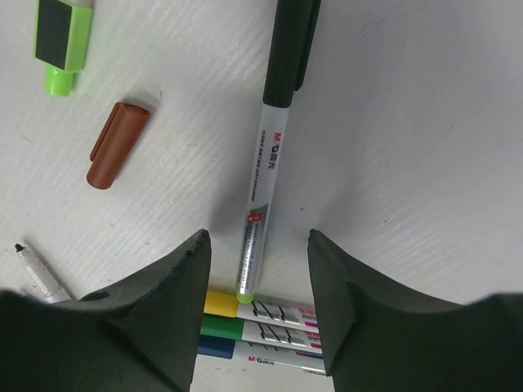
What's the depth to the black cap at (x=287, y=48)? Answer: 0.108 meters
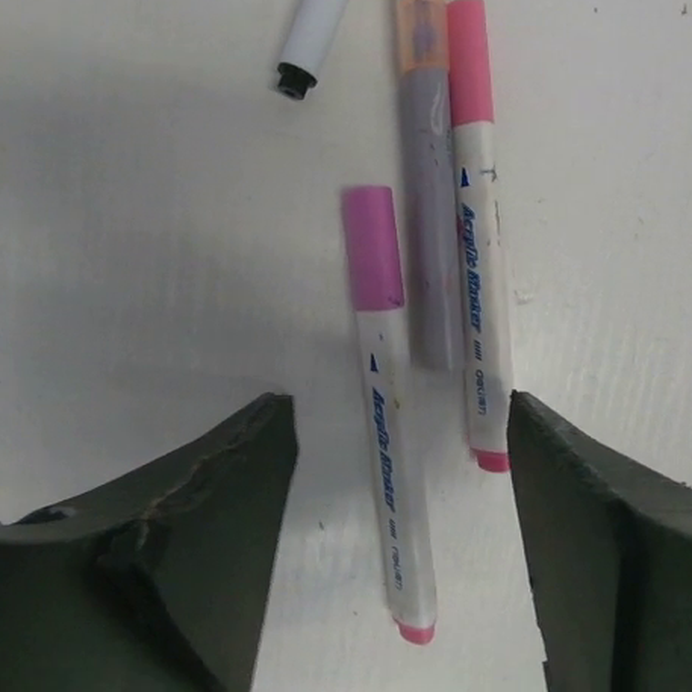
What's the depth to the grey pen? Answer: 0.147 meters
